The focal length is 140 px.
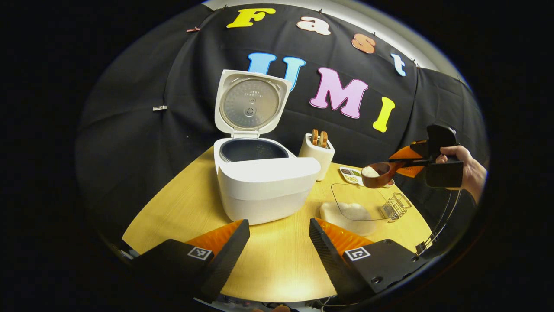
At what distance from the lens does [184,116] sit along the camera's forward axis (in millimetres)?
669

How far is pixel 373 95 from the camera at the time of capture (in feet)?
2.17

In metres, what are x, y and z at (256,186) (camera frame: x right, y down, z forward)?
(-0.038, 0.053, 0.233)

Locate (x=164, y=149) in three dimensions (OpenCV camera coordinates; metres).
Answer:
(-0.720, -0.072, 0.656)

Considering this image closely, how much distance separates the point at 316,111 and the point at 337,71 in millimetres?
333

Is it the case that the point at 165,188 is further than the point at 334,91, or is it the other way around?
the point at 334,91

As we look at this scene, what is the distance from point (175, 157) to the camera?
726 mm

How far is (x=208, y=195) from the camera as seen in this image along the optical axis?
37.9 centimetres

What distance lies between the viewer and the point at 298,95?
2.291 ft

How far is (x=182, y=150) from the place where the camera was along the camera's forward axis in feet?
2.48

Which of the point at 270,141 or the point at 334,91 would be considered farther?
the point at 334,91

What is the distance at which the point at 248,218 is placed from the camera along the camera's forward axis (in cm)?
27.8

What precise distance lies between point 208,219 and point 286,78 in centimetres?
80.5

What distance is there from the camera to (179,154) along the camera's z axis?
74.8cm

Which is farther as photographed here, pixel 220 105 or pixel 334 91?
pixel 334 91

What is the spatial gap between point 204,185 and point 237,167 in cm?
26.5

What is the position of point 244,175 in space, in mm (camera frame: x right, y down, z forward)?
(-58, 31, 231)

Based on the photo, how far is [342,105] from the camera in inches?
28.26

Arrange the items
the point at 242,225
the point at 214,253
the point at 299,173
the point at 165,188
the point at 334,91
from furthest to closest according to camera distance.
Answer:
1. the point at 334,91
2. the point at 165,188
3. the point at 299,173
4. the point at 242,225
5. the point at 214,253

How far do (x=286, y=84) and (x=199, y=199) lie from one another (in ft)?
1.65

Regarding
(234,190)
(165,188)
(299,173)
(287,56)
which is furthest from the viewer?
(287,56)

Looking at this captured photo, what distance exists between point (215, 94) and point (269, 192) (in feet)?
2.34

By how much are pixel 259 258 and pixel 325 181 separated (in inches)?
18.54
